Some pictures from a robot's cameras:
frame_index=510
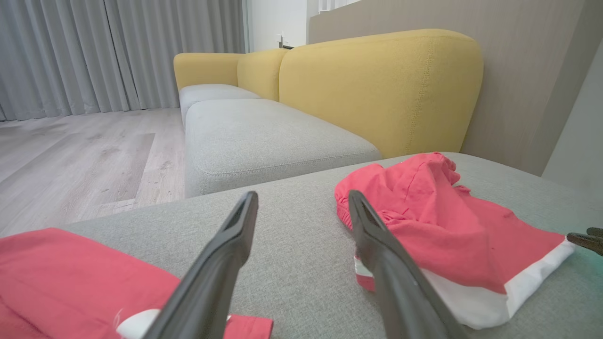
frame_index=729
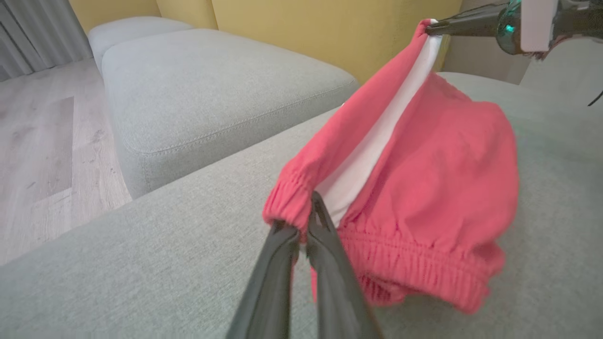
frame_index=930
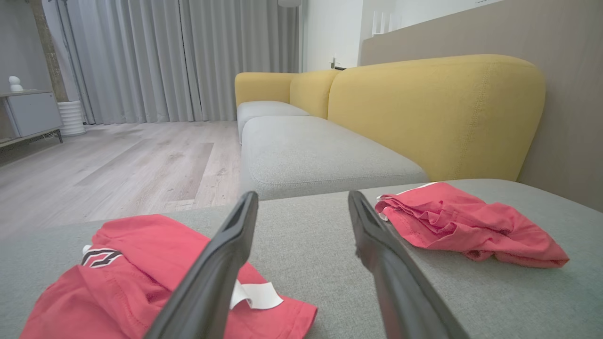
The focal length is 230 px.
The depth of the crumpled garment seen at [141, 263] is 18.7 cm.
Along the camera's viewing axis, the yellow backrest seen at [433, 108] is 75.2 cm out.
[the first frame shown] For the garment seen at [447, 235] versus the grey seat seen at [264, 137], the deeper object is the grey seat.
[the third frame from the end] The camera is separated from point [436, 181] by 26.0 cm.
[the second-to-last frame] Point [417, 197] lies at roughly 15.1 cm from the camera.
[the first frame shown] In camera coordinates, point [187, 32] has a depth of 278.4 cm.
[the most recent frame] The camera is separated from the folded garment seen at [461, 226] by 23.9 cm.
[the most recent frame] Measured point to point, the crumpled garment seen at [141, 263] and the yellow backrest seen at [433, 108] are 85.7 cm apart.
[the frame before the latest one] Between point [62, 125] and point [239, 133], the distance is 141.2 cm.
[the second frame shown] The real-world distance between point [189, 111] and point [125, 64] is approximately 48.2 cm.
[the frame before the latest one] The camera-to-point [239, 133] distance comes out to 42.7 cm.
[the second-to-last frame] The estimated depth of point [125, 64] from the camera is 67.9 cm.
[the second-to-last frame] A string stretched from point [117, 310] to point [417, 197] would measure 21.1 cm.
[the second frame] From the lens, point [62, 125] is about 117.6 cm away.
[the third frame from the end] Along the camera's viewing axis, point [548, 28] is 58.4 cm out.
